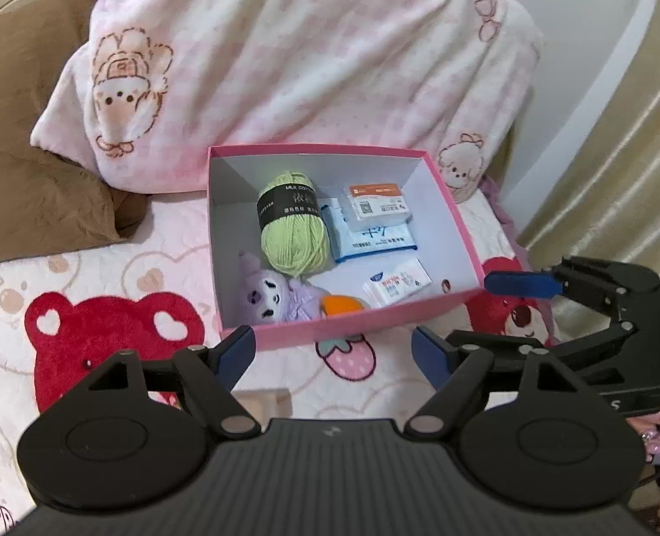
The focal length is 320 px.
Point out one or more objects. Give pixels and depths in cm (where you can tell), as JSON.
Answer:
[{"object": "orange-topped label", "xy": [377, 201], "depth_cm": 42.4}, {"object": "brown cushion", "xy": [38, 192]}, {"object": "black paper band", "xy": [290, 201]}, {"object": "small lilac plush doll", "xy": [271, 295], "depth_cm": 34.0}, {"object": "orange egg-shaped sponge", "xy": [342, 304]}]

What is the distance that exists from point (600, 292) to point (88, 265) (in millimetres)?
514

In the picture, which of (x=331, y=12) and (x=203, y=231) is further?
(x=203, y=231)

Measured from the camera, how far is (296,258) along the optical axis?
1.164 ft

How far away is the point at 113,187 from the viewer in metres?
0.32

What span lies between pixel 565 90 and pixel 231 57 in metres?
0.88

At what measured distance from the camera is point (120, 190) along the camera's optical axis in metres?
0.34

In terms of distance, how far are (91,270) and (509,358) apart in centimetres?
42.4

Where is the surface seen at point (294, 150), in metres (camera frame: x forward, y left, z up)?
(0.358, 0.042, 0.138)

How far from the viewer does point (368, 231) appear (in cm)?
44.2

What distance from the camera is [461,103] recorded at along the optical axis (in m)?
0.40

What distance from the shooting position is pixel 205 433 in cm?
5.8

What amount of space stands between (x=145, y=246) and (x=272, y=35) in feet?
0.96

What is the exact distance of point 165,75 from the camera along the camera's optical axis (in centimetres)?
25.2

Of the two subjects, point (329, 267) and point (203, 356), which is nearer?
point (203, 356)

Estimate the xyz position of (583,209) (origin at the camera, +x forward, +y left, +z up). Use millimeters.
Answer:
(601, -627, 141)

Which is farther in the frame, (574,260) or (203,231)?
(203,231)

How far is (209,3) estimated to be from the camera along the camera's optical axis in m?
0.22
